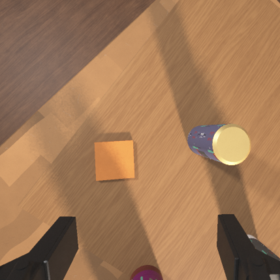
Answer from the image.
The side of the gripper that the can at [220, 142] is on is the right.
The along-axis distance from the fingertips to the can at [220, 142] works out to 7 in.
